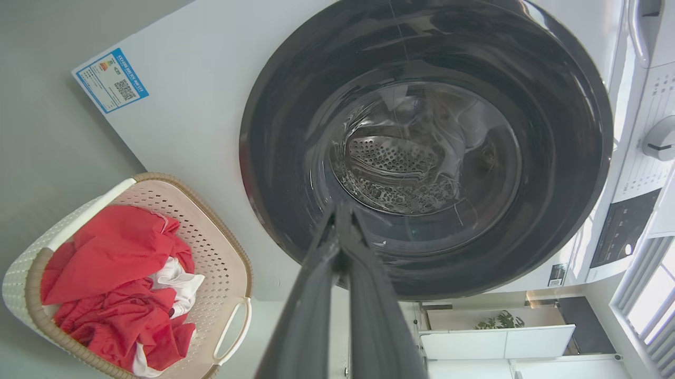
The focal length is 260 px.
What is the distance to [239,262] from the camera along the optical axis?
19.22 inches

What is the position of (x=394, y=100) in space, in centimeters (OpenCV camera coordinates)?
(7.7, -13.8, 35.0)

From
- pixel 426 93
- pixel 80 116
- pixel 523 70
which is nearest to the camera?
pixel 523 70

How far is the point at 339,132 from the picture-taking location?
38.7cm

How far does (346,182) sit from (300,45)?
0.726ft

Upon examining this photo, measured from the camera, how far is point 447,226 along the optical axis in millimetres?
436

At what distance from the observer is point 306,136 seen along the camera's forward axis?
14.60 inches

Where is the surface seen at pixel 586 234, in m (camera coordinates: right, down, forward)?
(0.406, 0.054, 0.404)

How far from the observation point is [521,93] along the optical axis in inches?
10.99

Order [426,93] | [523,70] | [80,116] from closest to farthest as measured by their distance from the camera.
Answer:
1. [523,70]
2. [426,93]
3. [80,116]

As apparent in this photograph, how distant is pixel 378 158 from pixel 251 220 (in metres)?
0.262

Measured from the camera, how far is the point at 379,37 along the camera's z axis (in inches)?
10.80

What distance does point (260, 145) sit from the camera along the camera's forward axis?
1.192ft

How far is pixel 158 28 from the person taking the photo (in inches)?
12.82

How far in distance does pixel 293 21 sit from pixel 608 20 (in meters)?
0.335

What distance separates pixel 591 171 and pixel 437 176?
182 millimetres

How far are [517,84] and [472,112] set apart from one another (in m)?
0.057

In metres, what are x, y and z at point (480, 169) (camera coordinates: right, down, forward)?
(0.207, -0.047, 0.370)

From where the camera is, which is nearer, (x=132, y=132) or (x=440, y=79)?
(x=440, y=79)

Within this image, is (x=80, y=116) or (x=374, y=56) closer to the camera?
(x=374, y=56)

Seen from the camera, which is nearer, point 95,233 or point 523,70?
point 523,70

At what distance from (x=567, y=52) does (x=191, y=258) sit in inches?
24.36

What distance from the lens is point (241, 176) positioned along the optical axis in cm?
39.2
